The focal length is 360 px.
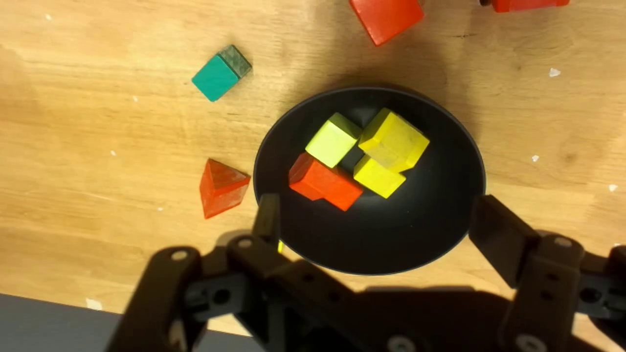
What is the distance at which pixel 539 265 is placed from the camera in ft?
0.313

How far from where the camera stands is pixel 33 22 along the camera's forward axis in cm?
30.4

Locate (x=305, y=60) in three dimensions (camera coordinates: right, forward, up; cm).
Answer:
(-0.7, 28.6, 9.4)

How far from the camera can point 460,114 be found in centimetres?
29.1

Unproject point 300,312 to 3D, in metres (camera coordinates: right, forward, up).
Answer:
(-0.003, 0.084, -0.032)

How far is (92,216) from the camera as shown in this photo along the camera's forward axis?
0.423m

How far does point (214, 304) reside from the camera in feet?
0.368

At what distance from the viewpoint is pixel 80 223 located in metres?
0.433

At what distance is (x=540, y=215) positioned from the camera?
13.03 inches

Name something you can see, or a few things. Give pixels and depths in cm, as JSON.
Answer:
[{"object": "black bowl", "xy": [401, 234], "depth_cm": 32.4}]

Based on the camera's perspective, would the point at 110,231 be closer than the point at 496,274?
No

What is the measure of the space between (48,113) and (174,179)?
0.440 feet

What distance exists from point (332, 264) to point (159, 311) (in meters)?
0.244

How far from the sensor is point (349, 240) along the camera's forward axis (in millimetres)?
335

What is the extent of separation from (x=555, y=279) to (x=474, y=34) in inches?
8.61

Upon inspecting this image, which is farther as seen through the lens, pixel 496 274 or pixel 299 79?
pixel 496 274

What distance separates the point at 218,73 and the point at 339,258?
18.6 centimetres
